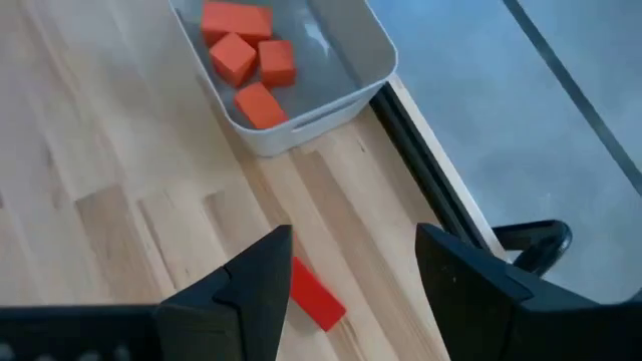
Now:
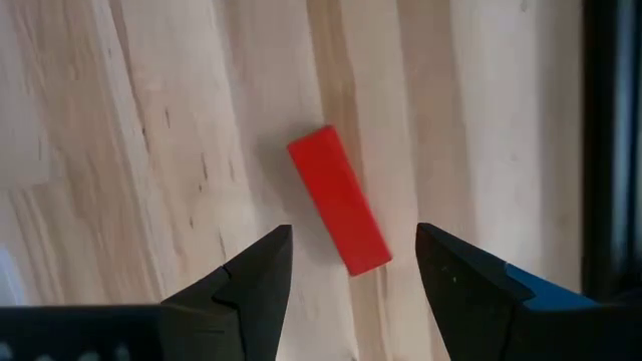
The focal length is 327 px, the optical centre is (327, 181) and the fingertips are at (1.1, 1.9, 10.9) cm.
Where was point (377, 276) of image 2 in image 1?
[345, 328]
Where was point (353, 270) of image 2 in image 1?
[325, 327]
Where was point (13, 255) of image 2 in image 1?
out of view
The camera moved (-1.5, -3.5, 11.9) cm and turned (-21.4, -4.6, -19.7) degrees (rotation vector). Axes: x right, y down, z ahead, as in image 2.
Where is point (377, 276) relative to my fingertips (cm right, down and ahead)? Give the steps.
Same point in image 1: (345, 328)
Lens distortion: small
Without the rotation = (345, 328) rotated by (21.4, 4.6, 19.7) degrees = (342, 201)
Parallax in y = 201 - 276 = -75 px
Pixels from centre = 201 - 181 = 20 px
Depth = (focal length × move down - pixels from centre × move ahead) / parallax = (327 × (-3.5) - 20 × 11.9) / (-75) = (-1144.5 - 238) / (-75) = -1382.5 / (-75) = 18.4 cm
Right of the camera = (x - centre x) × depth / focal length = (377 - 327) × 18.4 / 327 = 2.8 cm
Down from the camera = (y - centre y) × depth / focal length = (276 - 181) × 18.4 / 327 = 5.3 cm
From the fingertips = (right, down, depth) - fingertips = (2.8, 5.3, 18.4) - (1.1, 1.9, 10.9) = (1.7, 3.4, 7.5) cm
Between the fingers? no
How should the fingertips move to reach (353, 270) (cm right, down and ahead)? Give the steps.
Same point in image 1: (325, 327)
Lens distortion: small
Without the rotation = (325, 327) rotated by (21.4, 4.6, 19.7) degrees = (325, 194)
Parallax in y = 194 - 270 = -76 px
Pixels from centre = 194 - 181 = 13 px
Depth = (focal length × move down - pixels from centre × move ahead) / parallax = (327 × (-3.5) - 13 × 11.9) / (-76) = (-1144.5 - 154.7) / (-76) = -1299.2 / (-76) = 17.1 cm
Right of the camera = (x - centre x) × depth / focal length = (353 - 327) × 17.1 / 327 = 1.4 cm
Down from the camera = (y - centre y) × depth / focal length = (270 - 181) × 17.1 / 327 = 4.7 cm
From the fingertips = (right, down, depth) - fingertips = (1.4, 4.7, 17.1) - (1.1, 1.9, 10.9) = (0.3, 2.8, 6.2) cm
Between the fingers? no
